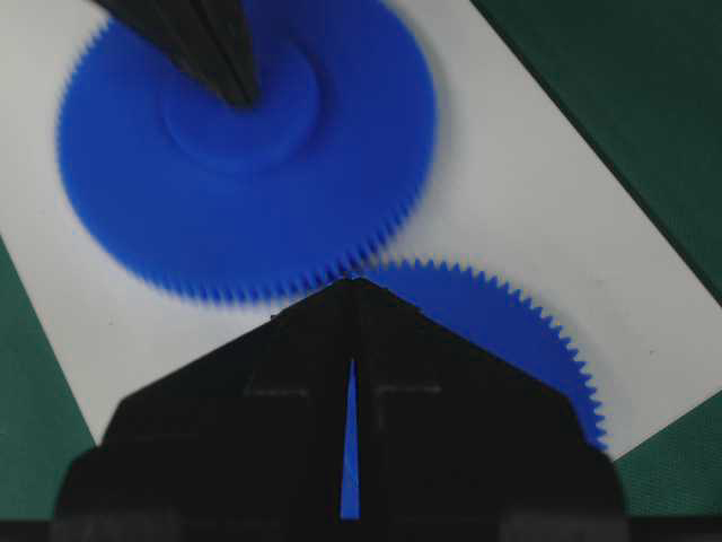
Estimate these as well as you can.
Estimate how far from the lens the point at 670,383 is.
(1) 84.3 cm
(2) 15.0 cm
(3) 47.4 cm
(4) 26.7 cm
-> (4)
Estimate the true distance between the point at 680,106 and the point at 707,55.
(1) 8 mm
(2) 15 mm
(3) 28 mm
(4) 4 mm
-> (3)
